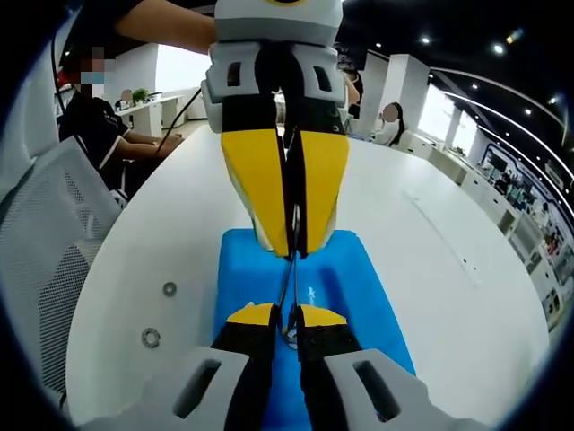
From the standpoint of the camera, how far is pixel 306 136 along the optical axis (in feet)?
0.23

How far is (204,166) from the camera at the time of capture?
1.146 feet

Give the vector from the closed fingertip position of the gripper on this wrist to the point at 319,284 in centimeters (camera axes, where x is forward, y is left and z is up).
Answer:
(5.7, -2.7, -0.3)

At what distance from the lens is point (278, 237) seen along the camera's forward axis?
6.5 cm

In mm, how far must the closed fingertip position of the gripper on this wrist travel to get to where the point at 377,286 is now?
66

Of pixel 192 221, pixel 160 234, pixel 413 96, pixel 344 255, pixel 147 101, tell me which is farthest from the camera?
pixel 413 96

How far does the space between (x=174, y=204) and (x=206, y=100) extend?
0.23 meters

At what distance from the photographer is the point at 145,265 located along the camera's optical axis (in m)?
0.16

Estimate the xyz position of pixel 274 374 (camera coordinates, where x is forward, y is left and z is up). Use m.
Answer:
(0.109, 0.011, -0.118)

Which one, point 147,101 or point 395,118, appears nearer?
point 395,118

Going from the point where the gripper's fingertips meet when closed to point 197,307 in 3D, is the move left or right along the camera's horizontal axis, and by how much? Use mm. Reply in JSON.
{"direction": "left", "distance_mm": 86}

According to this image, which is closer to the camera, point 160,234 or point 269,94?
point 269,94

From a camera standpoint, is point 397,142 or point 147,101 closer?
point 397,142

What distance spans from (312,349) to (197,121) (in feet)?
16.03

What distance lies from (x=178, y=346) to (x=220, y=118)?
16.5 centimetres

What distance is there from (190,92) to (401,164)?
185.62 inches

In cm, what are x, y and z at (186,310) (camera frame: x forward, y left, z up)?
(13.9, 9.1, -8.1)

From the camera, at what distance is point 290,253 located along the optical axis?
0.07m

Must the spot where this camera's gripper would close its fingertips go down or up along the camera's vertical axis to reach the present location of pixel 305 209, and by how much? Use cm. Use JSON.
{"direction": "up", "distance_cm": 6.5}

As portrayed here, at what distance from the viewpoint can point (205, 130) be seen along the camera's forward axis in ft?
1.88

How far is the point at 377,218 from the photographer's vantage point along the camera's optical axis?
295mm

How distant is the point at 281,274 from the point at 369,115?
4.82m

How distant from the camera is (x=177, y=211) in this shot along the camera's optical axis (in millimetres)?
236

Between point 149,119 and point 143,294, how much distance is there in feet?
11.47

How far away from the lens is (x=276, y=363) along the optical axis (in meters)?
0.12

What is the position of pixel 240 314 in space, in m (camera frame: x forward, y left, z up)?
(0.087, 0.025, -0.049)

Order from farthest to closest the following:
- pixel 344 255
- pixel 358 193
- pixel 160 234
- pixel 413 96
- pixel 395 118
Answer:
pixel 413 96 → pixel 395 118 → pixel 358 193 → pixel 160 234 → pixel 344 255
